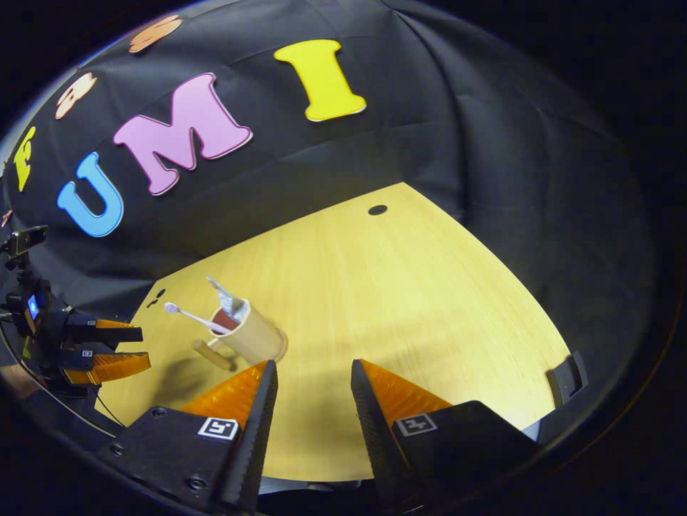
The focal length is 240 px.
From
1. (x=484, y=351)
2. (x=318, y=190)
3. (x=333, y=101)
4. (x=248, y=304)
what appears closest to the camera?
(x=484, y=351)

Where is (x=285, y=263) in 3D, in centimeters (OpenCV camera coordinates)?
(-13.8, 1.4, 53.9)

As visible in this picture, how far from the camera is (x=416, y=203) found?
0.552 meters

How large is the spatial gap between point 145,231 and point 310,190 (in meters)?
0.596

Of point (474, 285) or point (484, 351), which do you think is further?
point (474, 285)

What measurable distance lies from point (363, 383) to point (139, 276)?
3.344 ft

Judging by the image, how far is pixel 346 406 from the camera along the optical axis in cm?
22.8

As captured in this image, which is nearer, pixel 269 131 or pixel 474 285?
pixel 474 285

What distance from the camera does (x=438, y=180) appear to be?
0.624 meters

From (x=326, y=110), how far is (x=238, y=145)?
253 mm

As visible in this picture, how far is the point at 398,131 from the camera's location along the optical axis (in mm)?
542

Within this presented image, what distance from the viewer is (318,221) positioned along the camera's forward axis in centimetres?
65.6

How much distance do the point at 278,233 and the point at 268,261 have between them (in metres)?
0.142

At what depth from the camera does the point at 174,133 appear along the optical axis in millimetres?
398

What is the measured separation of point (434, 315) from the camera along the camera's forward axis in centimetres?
30.0

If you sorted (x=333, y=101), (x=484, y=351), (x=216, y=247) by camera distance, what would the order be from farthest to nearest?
(x=216, y=247) > (x=333, y=101) > (x=484, y=351)

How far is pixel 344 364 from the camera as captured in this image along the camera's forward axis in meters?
0.283

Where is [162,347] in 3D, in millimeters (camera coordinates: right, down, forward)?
(-456, 264, 414)

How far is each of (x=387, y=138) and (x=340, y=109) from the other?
0.525 feet

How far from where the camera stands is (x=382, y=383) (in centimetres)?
11.1

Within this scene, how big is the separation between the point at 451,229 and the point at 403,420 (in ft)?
1.420

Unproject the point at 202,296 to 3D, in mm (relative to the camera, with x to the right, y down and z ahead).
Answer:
(-391, 121, 546)

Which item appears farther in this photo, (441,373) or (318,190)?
(318,190)
